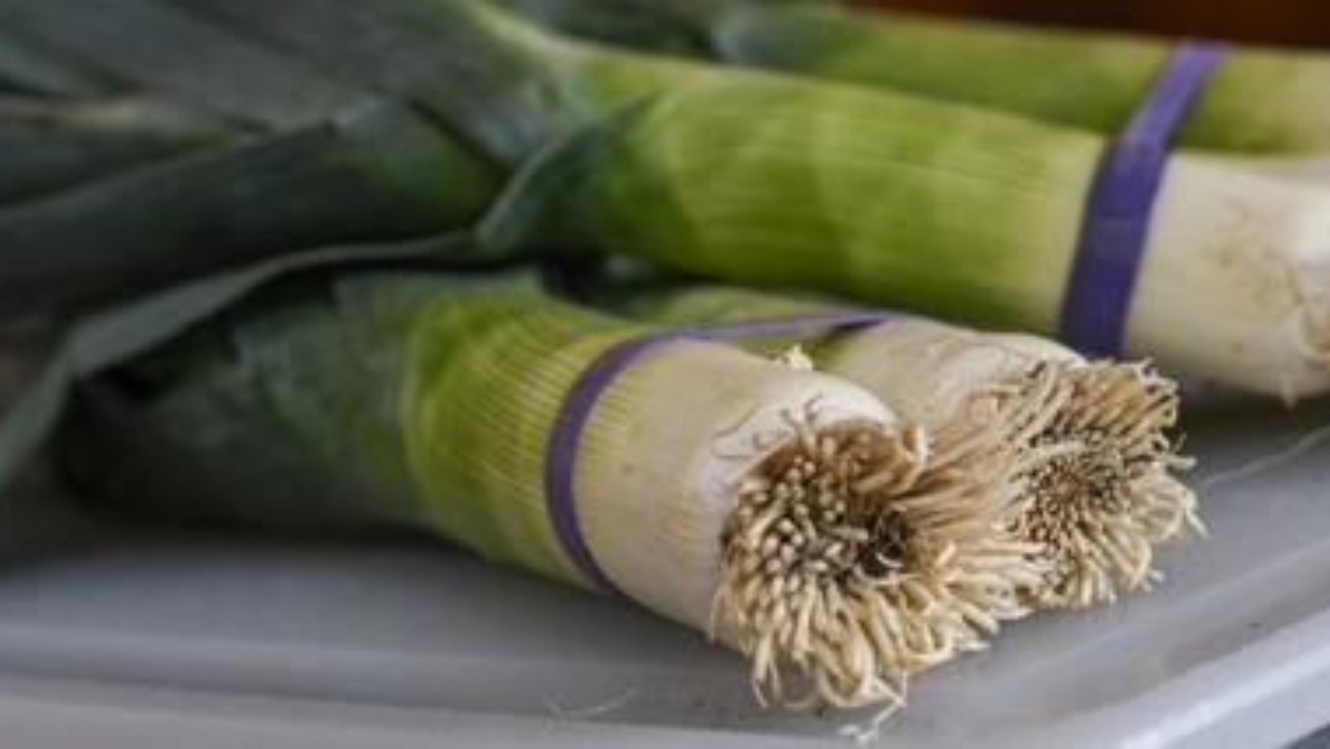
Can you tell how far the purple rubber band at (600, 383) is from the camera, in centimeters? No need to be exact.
62
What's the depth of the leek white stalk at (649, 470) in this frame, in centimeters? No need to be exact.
59
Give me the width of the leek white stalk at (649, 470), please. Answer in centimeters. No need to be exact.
4
